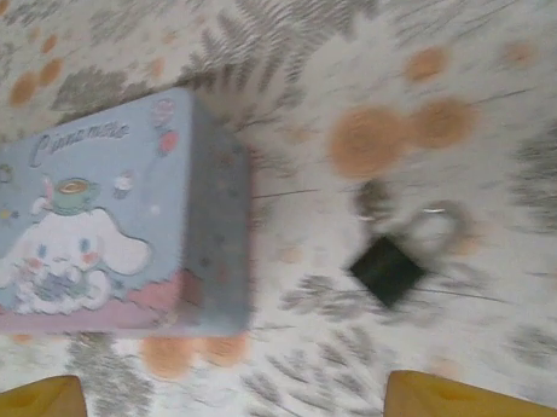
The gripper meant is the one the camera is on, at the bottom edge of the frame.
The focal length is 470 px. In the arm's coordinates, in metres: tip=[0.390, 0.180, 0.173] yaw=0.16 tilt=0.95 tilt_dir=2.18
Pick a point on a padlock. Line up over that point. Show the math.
Padlock: pixel (396, 261)
Where the gripper would land: (410, 401)
Error right in the image: about 0.006 m, ignoring height (the point only appears left of the landing spot because of the viewpoint)
Error up in the image: about 0.066 m
Image right, in the arm's axes = (cos(yaw), sin(yaw)) = (cos(0.16), sin(0.16)) = (0.987, 0.159)
Image up, in the arm's axes = (-sin(yaw), cos(yaw)) = (-0.159, 0.987)
Move = error right * image right + error up * image up = 0.006 * (0.987, 0.159) + 0.066 * (-0.159, 0.987) = (-0.005, 0.066) m
Goal = tip + move = (0.390, 0.180) + (-0.005, 0.066) = (0.385, 0.246) m
Length of the move = sqrt((-0.005)^2 + 0.066^2) = 0.066 m
Lined up before the move (within 0.02 m)? 0.066 >= 0.02, so no
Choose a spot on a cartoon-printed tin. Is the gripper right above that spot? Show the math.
Cartoon-printed tin: pixel (114, 218)
Where the gripper would land: (410, 401)
Error right in the image: about -0.120 m
Error up in the image: about 0.094 m
Image right, in the arm's axes = (cos(yaw), sin(yaw)) = (cos(0.16), sin(0.16)) = (0.987, 0.159)
Image up, in the arm's axes = (-sin(yaw), cos(yaw)) = (-0.159, 0.987)
Move = error right * image right + error up * image up = -0.120 * (0.987, 0.159) + 0.094 * (-0.159, 0.987) = (-0.133, 0.074) m
Goal = tip + move = (0.390, 0.180) + (-0.133, 0.074) = (0.257, 0.254) m
Length of the move = sqrt((-0.133)^2 + 0.074^2) = 0.152 m
Lined up (within 0.02 m)? 0.152 >= 0.02, so no
